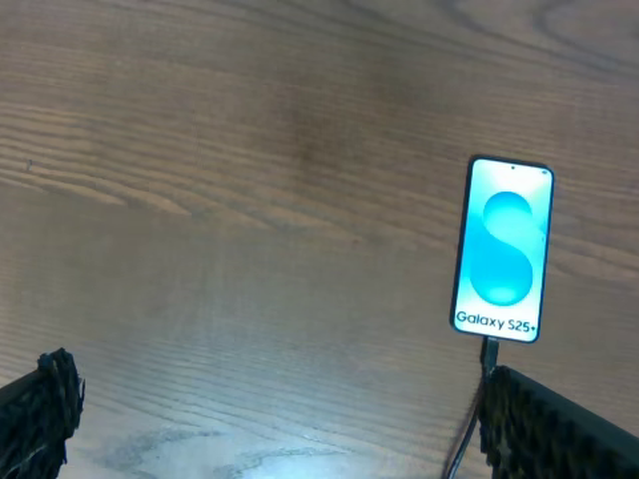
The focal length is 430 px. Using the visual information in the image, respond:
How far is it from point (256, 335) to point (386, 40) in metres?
0.30

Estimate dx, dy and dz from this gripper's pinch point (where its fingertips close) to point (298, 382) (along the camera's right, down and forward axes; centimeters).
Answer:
(-0.9, 9.0, 28.0)

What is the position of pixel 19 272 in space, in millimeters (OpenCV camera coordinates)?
(-271, 29, 364)

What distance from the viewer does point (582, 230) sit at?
0.41m

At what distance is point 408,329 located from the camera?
38.8cm

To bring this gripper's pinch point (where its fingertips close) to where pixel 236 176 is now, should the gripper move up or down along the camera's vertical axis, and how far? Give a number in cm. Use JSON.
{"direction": "up", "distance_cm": 9.2}

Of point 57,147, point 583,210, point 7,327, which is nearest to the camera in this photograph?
point 7,327

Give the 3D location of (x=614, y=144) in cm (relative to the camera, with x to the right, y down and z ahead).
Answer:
(27.2, -8.9, 42.5)

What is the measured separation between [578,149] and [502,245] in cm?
12.2

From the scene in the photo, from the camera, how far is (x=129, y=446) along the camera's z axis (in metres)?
0.36

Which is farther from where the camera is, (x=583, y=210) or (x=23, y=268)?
(x=583, y=210)

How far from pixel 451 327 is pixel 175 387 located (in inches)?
9.74

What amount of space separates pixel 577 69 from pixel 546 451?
45.1cm

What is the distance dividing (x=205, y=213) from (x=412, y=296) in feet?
0.65

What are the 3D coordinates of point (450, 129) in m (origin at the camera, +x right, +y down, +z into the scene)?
(0.120, -0.102, 0.413)

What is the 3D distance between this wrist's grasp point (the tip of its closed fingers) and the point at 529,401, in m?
0.05

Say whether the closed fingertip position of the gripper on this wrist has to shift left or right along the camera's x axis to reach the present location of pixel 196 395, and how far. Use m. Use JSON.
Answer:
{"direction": "left", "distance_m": 0.097}

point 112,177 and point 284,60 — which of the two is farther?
point 284,60

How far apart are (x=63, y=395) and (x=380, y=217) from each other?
33.0 centimetres

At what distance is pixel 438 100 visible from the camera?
0.42 metres

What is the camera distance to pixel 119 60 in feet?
1.30

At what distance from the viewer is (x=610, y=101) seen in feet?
1.41

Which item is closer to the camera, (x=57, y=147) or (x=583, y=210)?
(x=57, y=147)

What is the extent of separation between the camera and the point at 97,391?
359 millimetres

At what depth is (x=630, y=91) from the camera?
0.43 meters

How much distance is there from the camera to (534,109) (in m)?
0.42

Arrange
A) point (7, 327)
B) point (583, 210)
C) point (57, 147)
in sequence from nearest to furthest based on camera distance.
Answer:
1. point (7, 327)
2. point (57, 147)
3. point (583, 210)
